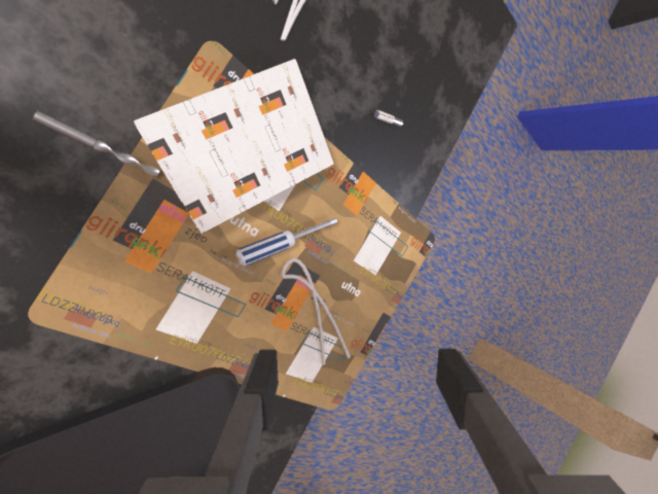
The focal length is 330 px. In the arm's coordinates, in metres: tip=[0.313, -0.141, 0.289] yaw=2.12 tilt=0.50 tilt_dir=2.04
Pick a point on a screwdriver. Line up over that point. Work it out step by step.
Screwdriver: pixel (275, 244)
Going straight down, the gripper lands at: (211, 223)
Offset right in the image ≈ 0.069 m
Offset up in the image ≈ -0.029 m
Image right, in the arm's axes = (cos(yaw), sin(yaw)) = (cos(2.12), sin(2.12)) = (-0.522, 0.853)
Image up, in the arm's axes = (-sin(yaw), cos(yaw)) = (-0.853, -0.522)
Move = offset right × image right + offset up × image up = 0.069 × (-0.522, 0.853) + (-0.029) × (-0.853, -0.522) = (-0.011, 0.074) m
New position = tip + move = (0.313, -0.141) + (-0.011, 0.074) = (0.302, -0.067) m
Distance to move = √((-0.011)² + 0.074²) = 0.075 m
Already lined up (within 0.02 m)? 0.075 ≥ 0.02, so no
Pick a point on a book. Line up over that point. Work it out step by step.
Book: pixel (238, 143)
Going straight down, the gripper lands at: (211, 223)
Offset right in the image ≈ 0.030 m
Offset up in the image ≈ 0.088 m
Image right, in the arm's axes = (cos(yaw), sin(yaw)) = (cos(2.12), sin(2.12)) = (-0.522, 0.853)
Image up, in the arm's axes = (-sin(yaw), cos(yaw)) = (-0.853, -0.522)
Move = offset right × image right + offset up × image up = 0.030 × (-0.522, 0.853) + 0.088 × (-0.853, -0.522) = (-0.091, -0.020) m
New position = tip + move = (0.313, -0.141) + (-0.091, -0.020) = (0.222, -0.161) m
Distance to move = √((-0.091)² + (-0.020)²) = 0.093 m
Already lined up (within 0.02 m)? 0.093 ≥ 0.02, so no
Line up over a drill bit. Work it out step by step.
Drill bit: pixel (89, 141)
Going straight down, the gripper lands at: (211, 223)
Offset right in the image ≈ -0.100 m
Offset up in the image ≈ 0.089 m
Image right, in the arm's axes = (cos(yaw), sin(yaw)) = (cos(2.12), sin(2.12)) = (-0.522, 0.853)
Image up, in the arm's axes = (-sin(yaw), cos(yaw)) = (-0.853, -0.522)
Move = offset right × image right + offset up × image up = -0.100 × (-0.522, 0.853) + 0.089 × (-0.853, -0.522) = (-0.024, -0.132) m
New position = tip + move = (0.313, -0.141) + (-0.024, -0.132) = (0.289, -0.273) m
Distance to move = √((-0.024)² + (-0.132)²) = 0.134 m
Already lined up (within 0.02 m)? 0.134 ≥ 0.02, so no
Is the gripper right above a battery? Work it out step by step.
Battery: pixel (388, 118)
Going straight down, the gripper lands at: (211, 223)
Offset right in the image ≈ 0.245 m
Offset up in the image ≈ 0.122 m
Image right, in the arm's axes = (cos(yaw), sin(yaw)) = (cos(2.12), sin(2.12)) = (-0.522, 0.853)
Image up, in the arm's axes = (-sin(yaw), cos(yaw)) = (-0.853, -0.522)
Move = offset right × image right + offset up × image up = 0.245 × (-0.522, 0.853) + 0.122 × (-0.853, -0.522) = (-0.232, 0.145) m
New position = tip + move = (0.313, -0.141) + (-0.232, 0.145) = (0.081, 0.004) m
Distance to move = √((-0.232)² + 0.145²) = 0.274 m
Lined up (within 0.02 m)? 0.274 ≥ 0.02, so no
